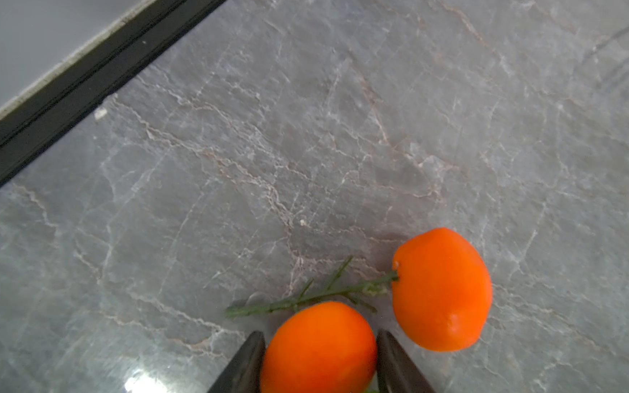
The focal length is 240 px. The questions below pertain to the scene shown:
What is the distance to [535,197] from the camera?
0.137 metres

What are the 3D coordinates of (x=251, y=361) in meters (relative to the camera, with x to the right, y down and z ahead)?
(-0.020, 0.048, 0.075)

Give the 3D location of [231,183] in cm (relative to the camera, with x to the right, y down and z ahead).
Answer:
(-3.8, -0.5, 11.4)

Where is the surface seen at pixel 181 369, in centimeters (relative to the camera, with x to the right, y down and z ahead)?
(-5.5, 6.8, 10.1)

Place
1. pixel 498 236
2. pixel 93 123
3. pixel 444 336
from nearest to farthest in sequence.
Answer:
pixel 444 336
pixel 93 123
pixel 498 236

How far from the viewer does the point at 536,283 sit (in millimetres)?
130

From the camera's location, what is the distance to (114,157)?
0.356ft

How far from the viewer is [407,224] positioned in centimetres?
12.4

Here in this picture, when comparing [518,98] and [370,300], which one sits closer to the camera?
[370,300]

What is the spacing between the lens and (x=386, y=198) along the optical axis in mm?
124

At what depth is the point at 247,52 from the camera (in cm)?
12.4

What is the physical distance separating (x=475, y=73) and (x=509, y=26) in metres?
0.043

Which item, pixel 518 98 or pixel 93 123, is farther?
pixel 518 98

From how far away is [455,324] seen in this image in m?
0.083

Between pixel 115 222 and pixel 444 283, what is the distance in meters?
0.135

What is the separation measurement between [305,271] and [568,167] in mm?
170

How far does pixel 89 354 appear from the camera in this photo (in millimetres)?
97

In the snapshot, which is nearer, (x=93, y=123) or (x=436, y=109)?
(x=93, y=123)

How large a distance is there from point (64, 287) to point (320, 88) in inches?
5.43

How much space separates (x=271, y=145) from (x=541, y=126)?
0.163 meters

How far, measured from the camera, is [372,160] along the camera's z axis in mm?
126

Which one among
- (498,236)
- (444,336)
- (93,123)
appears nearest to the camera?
(444,336)
